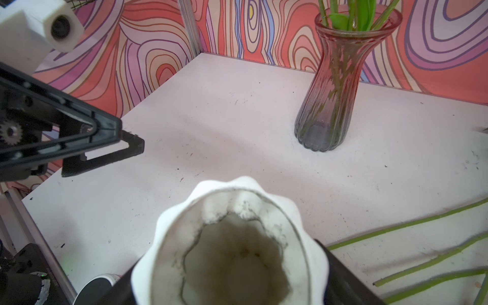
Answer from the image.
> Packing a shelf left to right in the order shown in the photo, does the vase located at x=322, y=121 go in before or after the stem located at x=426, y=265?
before
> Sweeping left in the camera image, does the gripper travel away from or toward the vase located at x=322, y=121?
away from
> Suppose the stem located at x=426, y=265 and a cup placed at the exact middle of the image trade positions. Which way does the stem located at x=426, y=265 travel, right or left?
left
